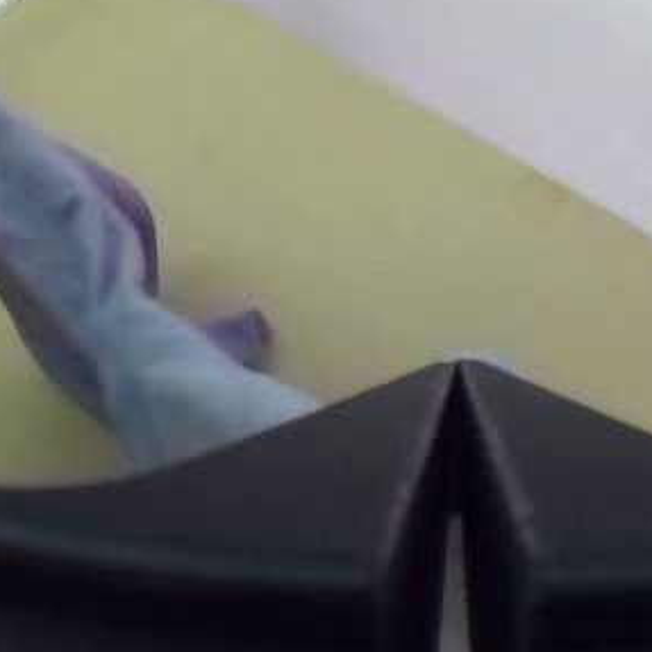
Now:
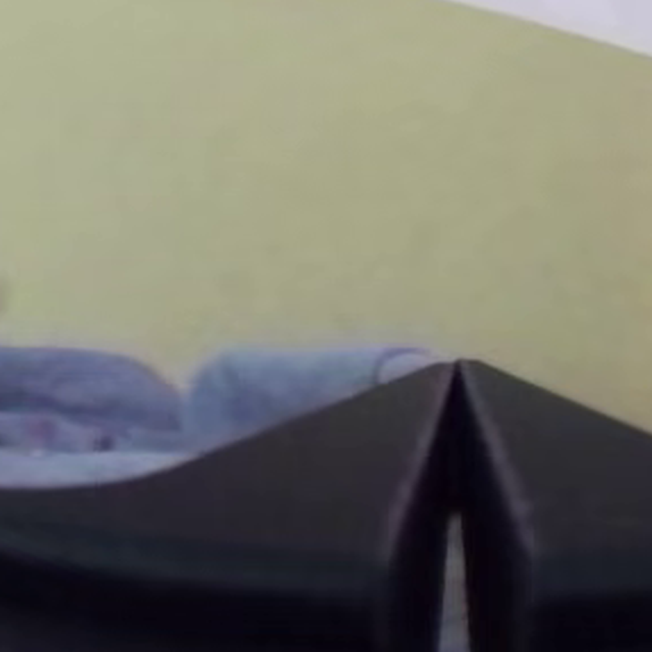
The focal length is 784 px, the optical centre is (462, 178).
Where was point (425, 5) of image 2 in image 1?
out of view
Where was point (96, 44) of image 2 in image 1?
[406, 219]
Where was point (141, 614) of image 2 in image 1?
on the gripper
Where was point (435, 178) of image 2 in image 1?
out of view
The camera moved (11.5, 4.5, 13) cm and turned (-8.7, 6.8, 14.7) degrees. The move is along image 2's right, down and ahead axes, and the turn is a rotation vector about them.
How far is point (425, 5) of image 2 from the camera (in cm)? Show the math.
Match in image 1: out of view, so can't triangulate
Depth ≈ 45.3 cm
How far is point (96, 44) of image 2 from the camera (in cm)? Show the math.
Match in image 1: (406, 219)
Lens distortion: too large to triangulate
Depth ≈ 44.3 cm
